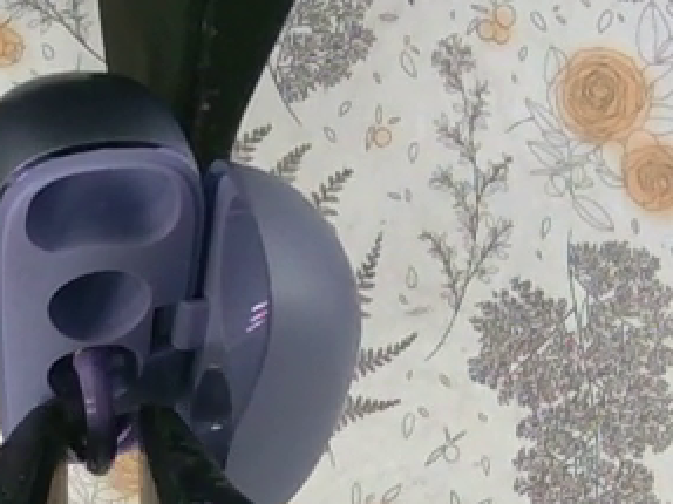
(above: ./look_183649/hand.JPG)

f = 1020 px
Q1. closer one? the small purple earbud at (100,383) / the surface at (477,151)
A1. the small purple earbud at (100,383)

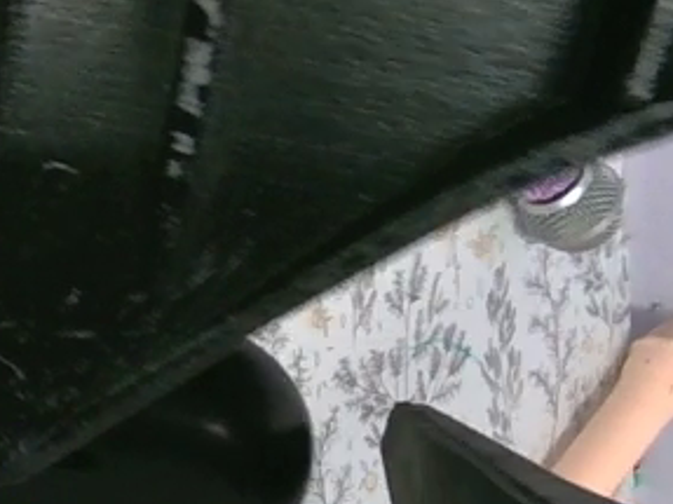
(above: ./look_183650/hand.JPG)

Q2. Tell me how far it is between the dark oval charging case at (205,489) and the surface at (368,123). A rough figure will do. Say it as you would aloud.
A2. five centimetres

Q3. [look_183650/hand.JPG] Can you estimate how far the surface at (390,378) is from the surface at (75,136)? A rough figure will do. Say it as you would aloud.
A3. forty-two centimetres

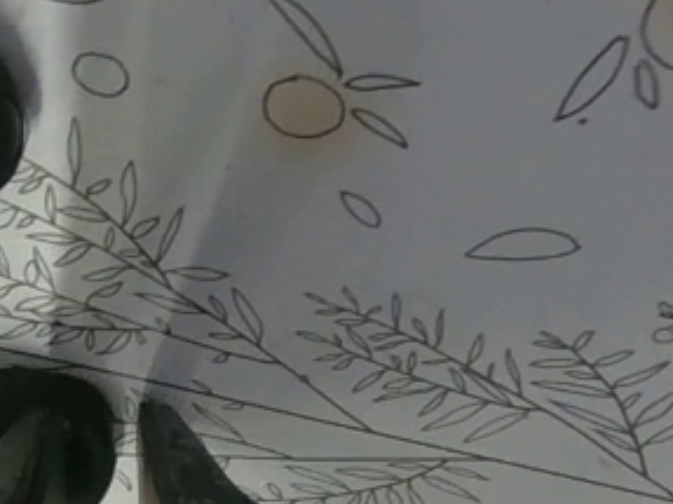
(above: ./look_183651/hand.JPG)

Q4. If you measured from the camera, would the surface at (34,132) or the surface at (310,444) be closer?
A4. the surface at (34,132)

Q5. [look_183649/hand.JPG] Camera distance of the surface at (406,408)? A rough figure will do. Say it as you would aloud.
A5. forty-three centimetres

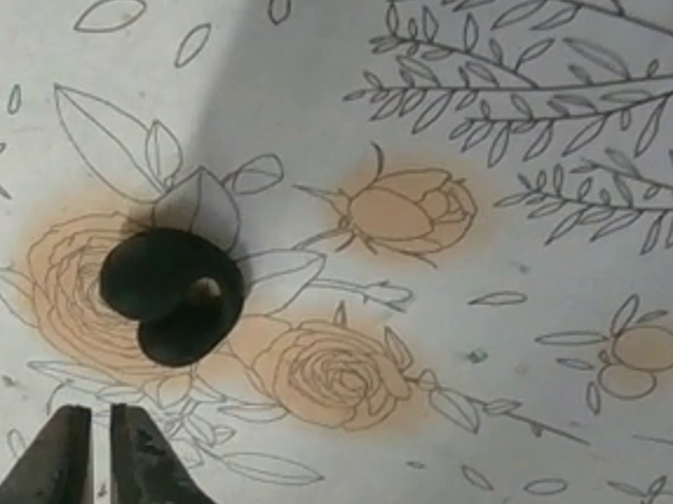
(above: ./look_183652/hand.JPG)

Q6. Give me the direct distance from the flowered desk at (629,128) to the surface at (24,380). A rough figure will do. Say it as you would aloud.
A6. twelve centimetres

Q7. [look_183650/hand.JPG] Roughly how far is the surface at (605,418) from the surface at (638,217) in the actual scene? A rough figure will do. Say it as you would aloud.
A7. fourteen centimetres

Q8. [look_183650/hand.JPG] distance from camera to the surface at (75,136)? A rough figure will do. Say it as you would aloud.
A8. ten centimetres

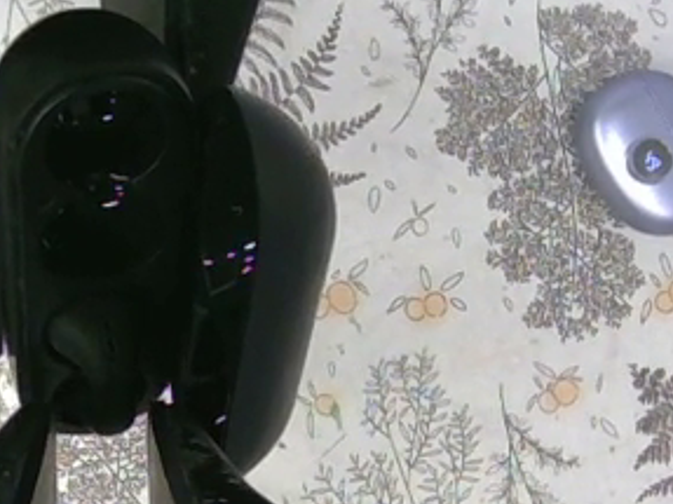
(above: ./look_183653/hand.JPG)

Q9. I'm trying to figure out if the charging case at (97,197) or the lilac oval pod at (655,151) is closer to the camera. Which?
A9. the charging case

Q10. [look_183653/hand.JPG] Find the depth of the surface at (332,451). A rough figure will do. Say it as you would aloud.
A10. forty-one centimetres

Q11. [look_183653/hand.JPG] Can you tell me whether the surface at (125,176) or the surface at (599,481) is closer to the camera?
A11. the surface at (125,176)

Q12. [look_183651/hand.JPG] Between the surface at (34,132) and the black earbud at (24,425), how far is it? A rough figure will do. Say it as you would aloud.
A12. four centimetres

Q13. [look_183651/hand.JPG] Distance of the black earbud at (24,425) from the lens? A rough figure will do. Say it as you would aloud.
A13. thirteen centimetres

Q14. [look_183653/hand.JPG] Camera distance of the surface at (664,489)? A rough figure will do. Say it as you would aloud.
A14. forty-three centimetres

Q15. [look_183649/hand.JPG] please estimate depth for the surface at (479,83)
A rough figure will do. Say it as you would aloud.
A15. forty-four centimetres

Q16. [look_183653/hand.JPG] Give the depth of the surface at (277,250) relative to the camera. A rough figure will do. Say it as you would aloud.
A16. twelve centimetres

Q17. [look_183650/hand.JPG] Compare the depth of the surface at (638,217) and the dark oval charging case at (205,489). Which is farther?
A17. the surface at (638,217)

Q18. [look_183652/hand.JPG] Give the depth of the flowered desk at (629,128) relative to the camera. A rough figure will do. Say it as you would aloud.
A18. fifteen centimetres

